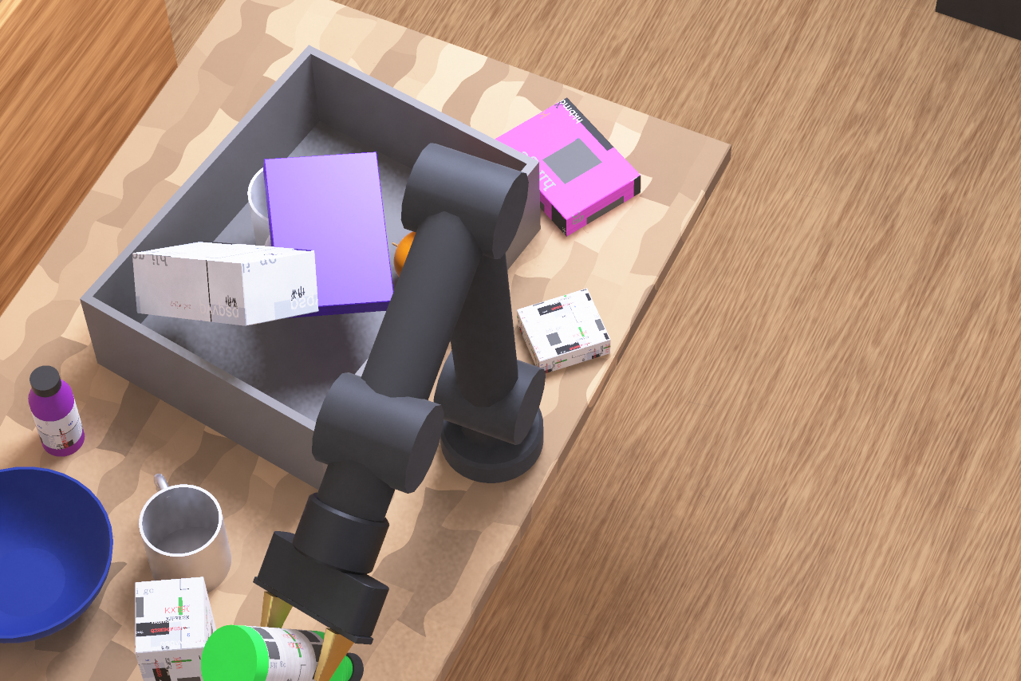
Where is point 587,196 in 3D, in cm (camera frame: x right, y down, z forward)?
(8.4, -15.6, 288.7)

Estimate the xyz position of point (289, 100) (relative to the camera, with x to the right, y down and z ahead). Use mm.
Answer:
(-241, -262, 2901)

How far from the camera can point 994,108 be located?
3895 mm

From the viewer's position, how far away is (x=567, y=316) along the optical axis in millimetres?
2806

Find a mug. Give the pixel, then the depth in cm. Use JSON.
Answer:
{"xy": [185, 534], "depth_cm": 269.5}

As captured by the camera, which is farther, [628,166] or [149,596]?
[628,166]

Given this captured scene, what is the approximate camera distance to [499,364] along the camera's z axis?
257.3 centimetres

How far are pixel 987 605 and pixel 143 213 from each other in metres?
1.24

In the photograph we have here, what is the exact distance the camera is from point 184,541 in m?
2.69

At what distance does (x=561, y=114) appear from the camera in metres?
2.95

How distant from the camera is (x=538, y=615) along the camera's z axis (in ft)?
11.30

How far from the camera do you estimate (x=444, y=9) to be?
4025mm

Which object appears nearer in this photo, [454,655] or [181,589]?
[181,589]

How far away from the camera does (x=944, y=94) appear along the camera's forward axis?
391.1 cm

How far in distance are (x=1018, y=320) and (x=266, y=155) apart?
49.22 inches

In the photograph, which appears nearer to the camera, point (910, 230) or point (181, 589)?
point (181, 589)

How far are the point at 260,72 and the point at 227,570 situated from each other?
0.65 m

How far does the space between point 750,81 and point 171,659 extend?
177.4 centimetres
